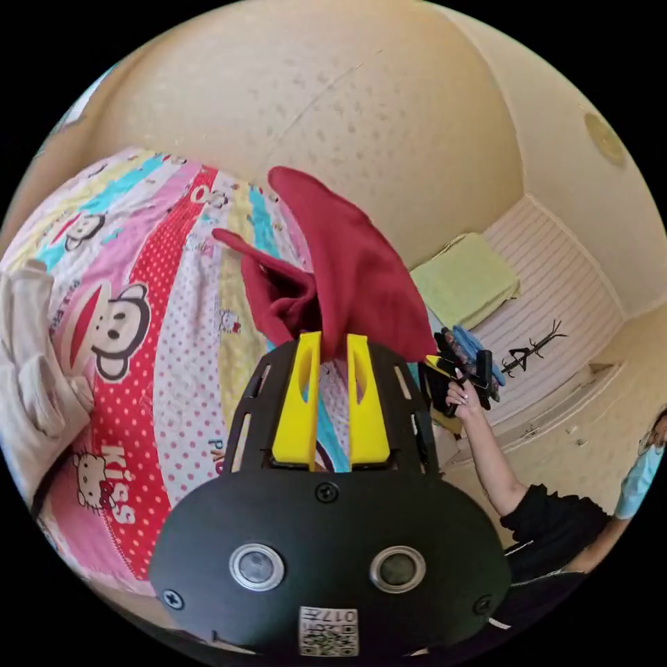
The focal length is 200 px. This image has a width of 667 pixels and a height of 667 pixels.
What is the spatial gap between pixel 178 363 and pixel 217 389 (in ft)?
0.286

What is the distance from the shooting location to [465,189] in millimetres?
1408

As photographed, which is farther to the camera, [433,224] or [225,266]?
[433,224]

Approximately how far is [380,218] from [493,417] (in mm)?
2712

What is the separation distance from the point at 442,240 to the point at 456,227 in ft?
0.826

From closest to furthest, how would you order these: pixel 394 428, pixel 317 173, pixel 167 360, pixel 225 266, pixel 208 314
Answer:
pixel 394 428 → pixel 167 360 → pixel 208 314 → pixel 225 266 → pixel 317 173

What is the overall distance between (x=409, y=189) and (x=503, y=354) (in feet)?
7.132

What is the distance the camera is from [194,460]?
0.215 m

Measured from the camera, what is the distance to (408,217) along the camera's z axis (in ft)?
5.460

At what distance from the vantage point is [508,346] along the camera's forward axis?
1893 mm

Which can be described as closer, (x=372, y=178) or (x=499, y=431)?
(x=372, y=178)

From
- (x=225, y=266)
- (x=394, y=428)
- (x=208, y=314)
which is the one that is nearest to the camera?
(x=394, y=428)

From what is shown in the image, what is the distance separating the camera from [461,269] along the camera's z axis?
1996 mm

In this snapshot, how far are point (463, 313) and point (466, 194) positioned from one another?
1.362m

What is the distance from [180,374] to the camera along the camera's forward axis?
0.275m

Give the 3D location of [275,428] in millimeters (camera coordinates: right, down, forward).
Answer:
(-24, 34, 70)

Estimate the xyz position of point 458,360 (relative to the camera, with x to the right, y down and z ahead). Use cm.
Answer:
(51.2, 7.8, 72.3)

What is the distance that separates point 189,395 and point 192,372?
0.045 meters

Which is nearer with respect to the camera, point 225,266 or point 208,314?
point 208,314

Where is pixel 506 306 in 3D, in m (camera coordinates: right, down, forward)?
(2.250, -0.468, 1.969)

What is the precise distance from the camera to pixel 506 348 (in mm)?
1911

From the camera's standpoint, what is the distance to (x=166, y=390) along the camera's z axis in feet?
0.804

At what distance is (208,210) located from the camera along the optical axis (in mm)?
578
